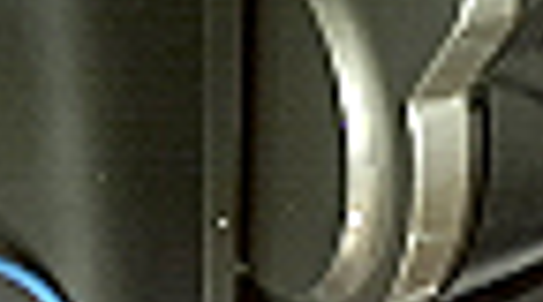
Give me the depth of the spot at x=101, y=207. 21.0 centimeters
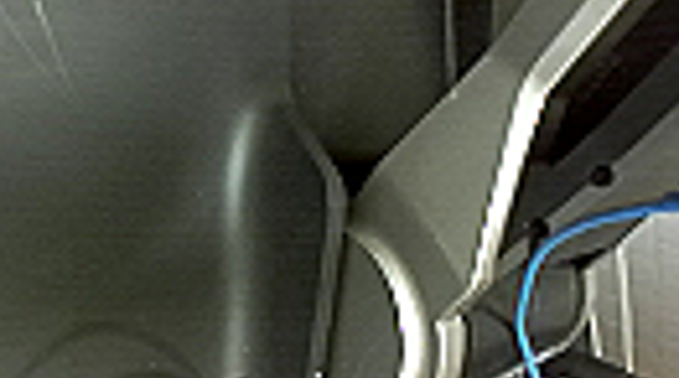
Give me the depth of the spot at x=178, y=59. 21.1 centimeters
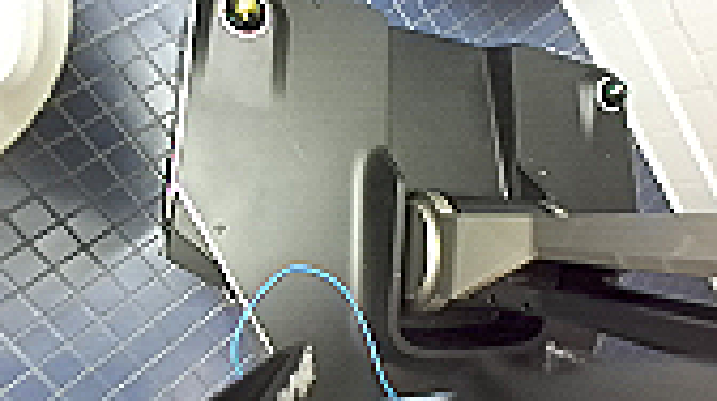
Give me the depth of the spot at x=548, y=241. 25.5 centimeters
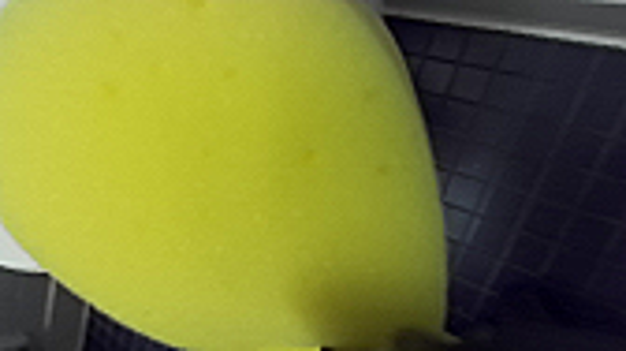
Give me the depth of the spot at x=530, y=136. 43.2 centimeters
